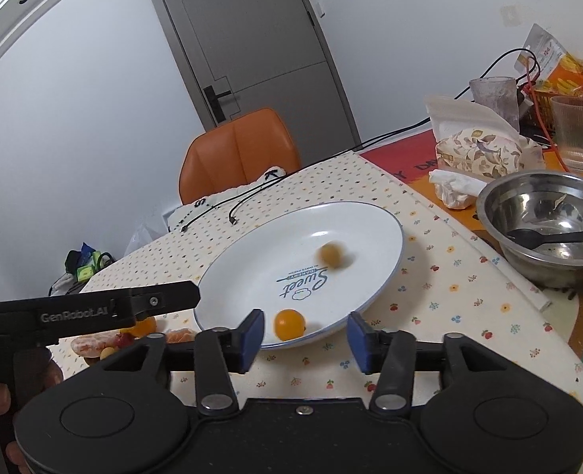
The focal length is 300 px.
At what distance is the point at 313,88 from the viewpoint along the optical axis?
166.9cm

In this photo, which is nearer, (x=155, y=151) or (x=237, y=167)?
(x=237, y=167)

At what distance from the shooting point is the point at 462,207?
0.29 m

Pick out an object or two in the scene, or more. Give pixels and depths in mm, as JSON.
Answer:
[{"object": "steel bowl", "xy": [541, 266], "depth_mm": 147}, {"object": "tissue box", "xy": [483, 150], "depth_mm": 288}, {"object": "small orange fruit", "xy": [290, 324], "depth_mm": 212}]

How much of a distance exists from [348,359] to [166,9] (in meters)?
1.99

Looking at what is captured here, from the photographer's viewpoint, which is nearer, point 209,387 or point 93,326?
point 209,387

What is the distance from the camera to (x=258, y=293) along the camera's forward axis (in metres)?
0.30

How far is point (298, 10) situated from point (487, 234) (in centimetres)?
184.1

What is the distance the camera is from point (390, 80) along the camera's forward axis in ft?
3.69

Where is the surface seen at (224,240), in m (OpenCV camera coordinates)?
(-0.109, 0.005, 0.472)

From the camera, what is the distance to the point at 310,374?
19.8cm

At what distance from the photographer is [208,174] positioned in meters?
1.04

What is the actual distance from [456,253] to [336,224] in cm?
13.7

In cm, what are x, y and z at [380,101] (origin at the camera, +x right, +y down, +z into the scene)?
(43.5, -67.6, 131.4)

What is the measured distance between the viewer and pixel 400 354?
7.7 centimetres

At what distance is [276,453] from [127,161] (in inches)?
77.62

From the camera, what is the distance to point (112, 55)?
133.7cm

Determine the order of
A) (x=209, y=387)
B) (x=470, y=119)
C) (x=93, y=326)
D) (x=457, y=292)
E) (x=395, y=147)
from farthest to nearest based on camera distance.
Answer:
1. (x=395, y=147)
2. (x=470, y=119)
3. (x=457, y=292)
4. (x=93, y=326)
5. (x=209, y=387)
